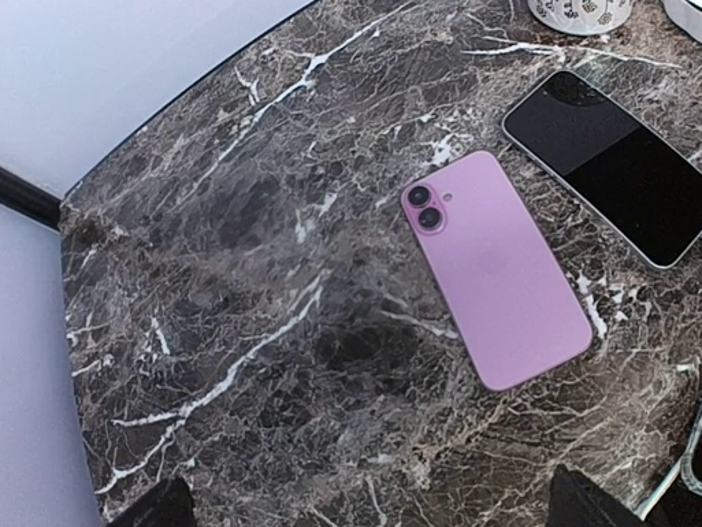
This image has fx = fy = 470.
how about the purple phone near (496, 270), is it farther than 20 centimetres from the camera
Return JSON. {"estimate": true}
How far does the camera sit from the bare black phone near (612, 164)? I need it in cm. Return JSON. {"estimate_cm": 25.5}
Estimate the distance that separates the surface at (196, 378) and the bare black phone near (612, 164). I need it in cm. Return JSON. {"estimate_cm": 32.5}
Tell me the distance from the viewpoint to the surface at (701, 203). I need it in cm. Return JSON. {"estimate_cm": 22.6}
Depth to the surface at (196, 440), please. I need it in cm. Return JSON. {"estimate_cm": 31.9}
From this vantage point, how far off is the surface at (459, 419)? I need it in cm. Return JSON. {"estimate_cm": 25.5}
